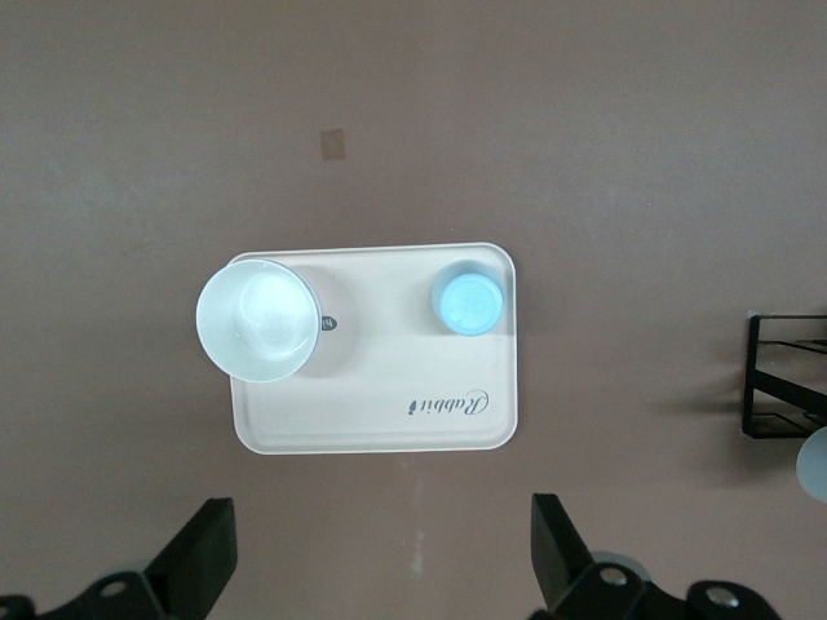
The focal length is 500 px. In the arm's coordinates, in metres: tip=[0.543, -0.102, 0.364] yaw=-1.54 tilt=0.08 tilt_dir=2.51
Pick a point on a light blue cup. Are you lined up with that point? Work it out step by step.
Light blue cup: at (467, 291)
Spot straight below the gripper: (425, 321)
Gap right in the image ≈ 0.040 m
Gap up in the image ≈ 0.041 m
Image right, in the arm's axes = (cos(yaw), sin(yaw)) = (cos(-1.54), sin(-1.54)) = (0.031, -1.000)
Image up, in the arm's axes = (-sin(yaw), cos(yaw)) = (1.000, 0.031)
Move = gap right · image right + gap up · image up = 0.040 · (0.031, -1.000) + 0.041 · (1.000, 0.031) = (0.042, -0.039) m
New position = tip + move = (0.543, -0.102) + (0.042, -0.039) = (0.585, -0.141) m
Length of the move = √(0.042² + (-0.039)²) = 0.057 m
Lined up (within 0.02 m)? 0.057 ≥ 0.02, so no
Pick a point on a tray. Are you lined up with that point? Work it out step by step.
Tray: at (389, 381)
Spot straight below the gripper: (425, 321)
Gap right in the image ≈ -0.040 m
Gap up in the image ≈ -0.065 m
Image right, in the arm's axes = (cos(yaw), sin(yaw)) = (cos(-1.54), sin(-1.54)) = (0.031, -1.000)
Image up, in the arm's axes = (-sin(yaw), cos(yaw)) = (1.000, 0.031)
Move = gap right · image right + gap up · image up = -0.040 · (0.031, -1.000) + (-0.065) · (1.000, 0.031) = (-0.066, 0.038) m
New position = tip + move = (0.543, -0.102) + (-0.066, 0.038) = (0.477, -0.064) m
Length of the move = √((-0.066)² + 0.038²) = 0.076 m
Lined up (within 0.02 m)? 0.076 ≥ 0.02, so no
